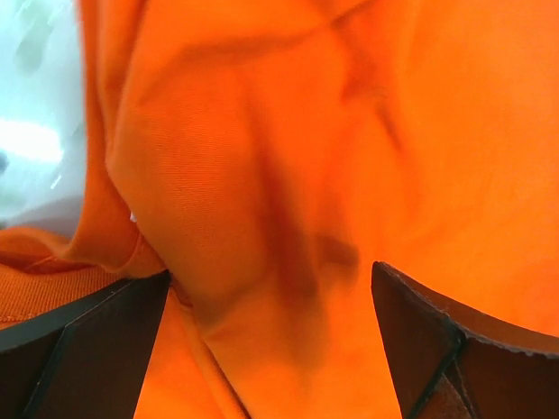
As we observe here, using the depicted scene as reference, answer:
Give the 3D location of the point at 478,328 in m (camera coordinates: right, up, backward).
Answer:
(0.045, -0.027, -0.077)

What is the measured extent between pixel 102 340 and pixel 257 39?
0.10 meters

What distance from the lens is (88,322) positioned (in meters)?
0.09

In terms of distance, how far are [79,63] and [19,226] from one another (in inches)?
2.44

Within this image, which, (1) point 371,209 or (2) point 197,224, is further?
(1) point 371,209

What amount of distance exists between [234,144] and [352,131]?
48mm

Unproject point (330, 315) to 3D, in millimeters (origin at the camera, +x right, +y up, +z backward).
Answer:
(23, -48, -156)

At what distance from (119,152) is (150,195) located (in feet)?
0.05

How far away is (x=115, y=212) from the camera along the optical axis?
0.12 metres

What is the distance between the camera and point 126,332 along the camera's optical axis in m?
0.11

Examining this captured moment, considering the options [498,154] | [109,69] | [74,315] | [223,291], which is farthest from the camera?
[498,154]

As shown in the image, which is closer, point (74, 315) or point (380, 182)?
point (74, 315)

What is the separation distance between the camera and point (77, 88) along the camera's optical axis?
11.6 centimetres

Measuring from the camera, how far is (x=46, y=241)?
124 mm

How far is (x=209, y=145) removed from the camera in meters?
0.12

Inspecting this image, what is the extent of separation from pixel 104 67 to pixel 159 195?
1.69 inches

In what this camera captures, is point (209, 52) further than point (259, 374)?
No

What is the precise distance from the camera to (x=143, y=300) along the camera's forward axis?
124mm

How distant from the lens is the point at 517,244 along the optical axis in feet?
0.59

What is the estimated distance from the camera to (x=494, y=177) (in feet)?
0.54

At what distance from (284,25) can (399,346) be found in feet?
0.38

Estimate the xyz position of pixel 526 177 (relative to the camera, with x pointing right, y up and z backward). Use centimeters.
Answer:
(12.0, 1.5, -16.7)

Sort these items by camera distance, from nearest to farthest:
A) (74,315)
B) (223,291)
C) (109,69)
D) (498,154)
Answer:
1. (74,315)
2. (109,69)
3. (223,291)
4. (498,154)
